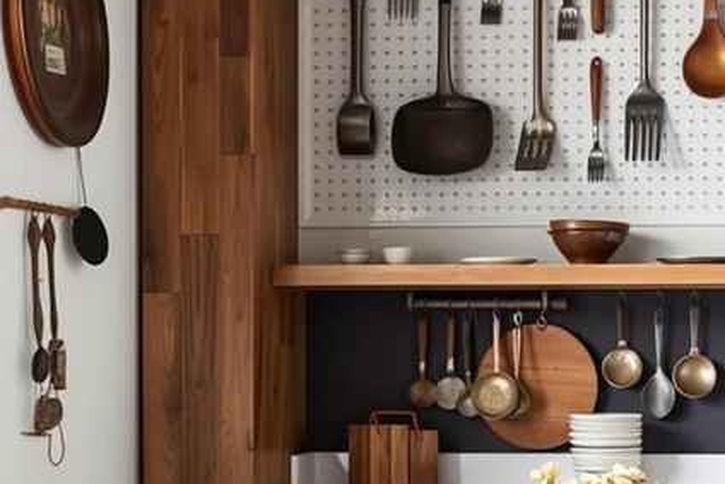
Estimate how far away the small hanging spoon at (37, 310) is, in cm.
440.2
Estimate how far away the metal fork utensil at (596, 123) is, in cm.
555.1
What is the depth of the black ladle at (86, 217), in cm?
469.1
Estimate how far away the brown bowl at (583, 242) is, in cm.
530.5
